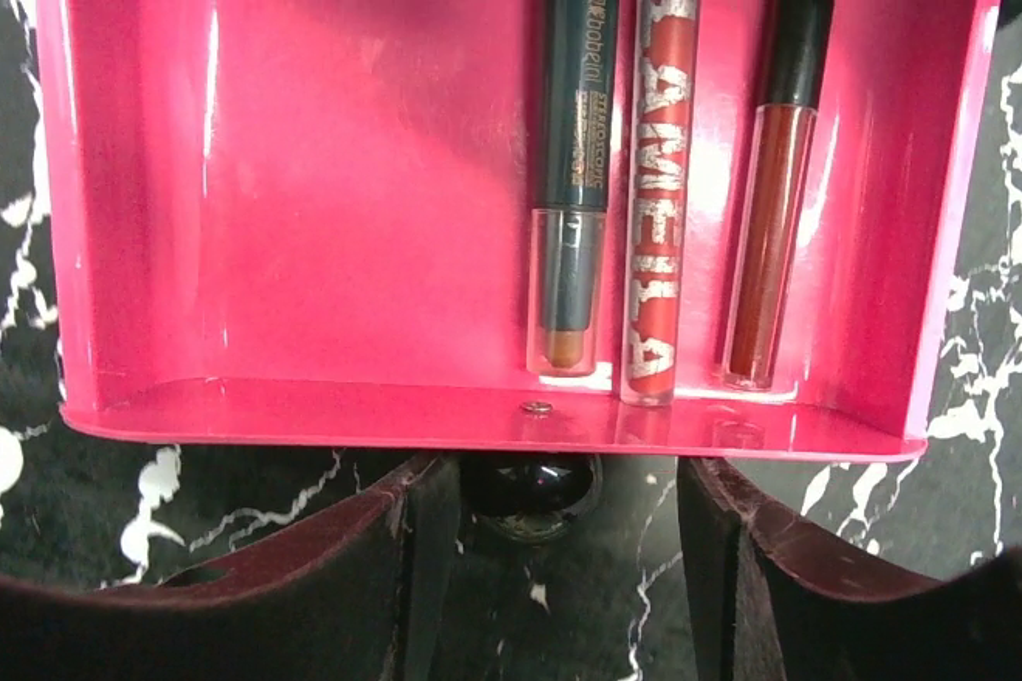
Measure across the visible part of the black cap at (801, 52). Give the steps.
True size ≈ 1.2 cm
Edges: (769, 48), (824, 56)
Apparent size = sqrt((824 - 769)^2 + (56 - 48)^2) = 56 px
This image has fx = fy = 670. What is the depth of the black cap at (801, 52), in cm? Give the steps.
Depth = focal length * true size / apparent size = 670 * 1.2 / 56 = 14.4 cm
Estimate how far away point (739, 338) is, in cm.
16.2
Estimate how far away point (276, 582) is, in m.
0.072
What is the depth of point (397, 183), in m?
0.154
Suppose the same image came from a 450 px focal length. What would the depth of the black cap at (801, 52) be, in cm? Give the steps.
Depth = focal length * true size / apparent size = 450 * 1.2 / 56 = 9.6 cm
